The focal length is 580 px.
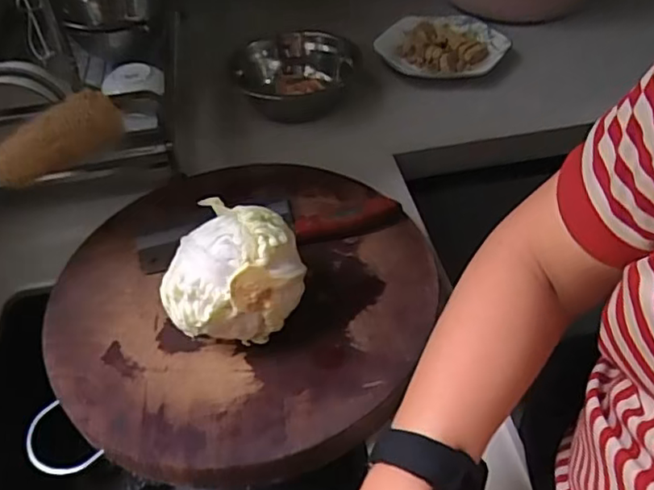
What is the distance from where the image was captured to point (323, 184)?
667mm

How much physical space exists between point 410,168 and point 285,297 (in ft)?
1.240

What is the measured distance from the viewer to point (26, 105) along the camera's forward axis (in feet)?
2.187

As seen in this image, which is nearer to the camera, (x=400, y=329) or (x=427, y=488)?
(x=427, y=488)

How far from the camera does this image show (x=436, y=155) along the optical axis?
31.05 inches

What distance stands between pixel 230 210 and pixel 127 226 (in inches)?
7.31

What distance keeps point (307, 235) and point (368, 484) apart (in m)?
0.295

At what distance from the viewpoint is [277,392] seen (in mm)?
482

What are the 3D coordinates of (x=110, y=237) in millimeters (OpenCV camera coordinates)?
(-232, -8, 625)

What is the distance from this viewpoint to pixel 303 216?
0.623 meters

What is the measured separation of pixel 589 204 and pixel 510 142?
1.655 feet

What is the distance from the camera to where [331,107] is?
81.6 centimetres

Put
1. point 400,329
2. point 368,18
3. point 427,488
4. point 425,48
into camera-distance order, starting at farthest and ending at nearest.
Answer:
point 368,18
point 425,48
point 400,329
point 427,488

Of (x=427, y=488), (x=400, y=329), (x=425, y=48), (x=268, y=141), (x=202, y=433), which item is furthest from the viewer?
(x=425, y=48)

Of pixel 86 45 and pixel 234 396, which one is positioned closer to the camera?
pixel 234 396

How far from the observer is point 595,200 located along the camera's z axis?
304mm

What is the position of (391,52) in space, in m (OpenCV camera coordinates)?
(0.101, -0.301, 0.911)

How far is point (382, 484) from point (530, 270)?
0.154 m

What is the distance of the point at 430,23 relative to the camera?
3.158 feet

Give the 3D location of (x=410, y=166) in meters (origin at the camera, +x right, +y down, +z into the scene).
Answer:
(0.113, -0.107, 0.792)

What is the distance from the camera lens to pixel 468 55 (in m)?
0.887

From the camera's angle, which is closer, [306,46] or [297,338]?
[297,338]

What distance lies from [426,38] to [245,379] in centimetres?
65.3
